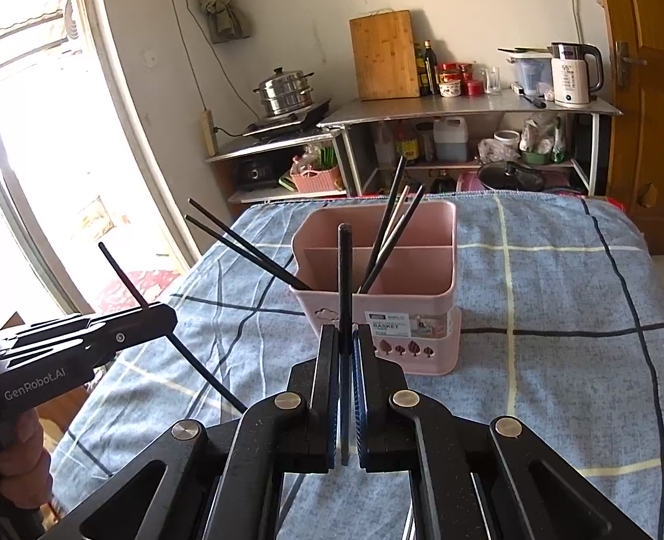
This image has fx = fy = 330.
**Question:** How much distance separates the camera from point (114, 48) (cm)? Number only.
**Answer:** 93.3

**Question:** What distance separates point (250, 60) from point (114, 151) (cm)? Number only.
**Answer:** 90.6

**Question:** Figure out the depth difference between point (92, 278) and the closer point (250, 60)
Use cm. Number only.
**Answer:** 95.1

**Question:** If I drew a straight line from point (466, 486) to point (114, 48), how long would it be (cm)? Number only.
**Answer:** 163.0

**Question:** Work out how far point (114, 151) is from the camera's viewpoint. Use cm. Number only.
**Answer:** 129.9

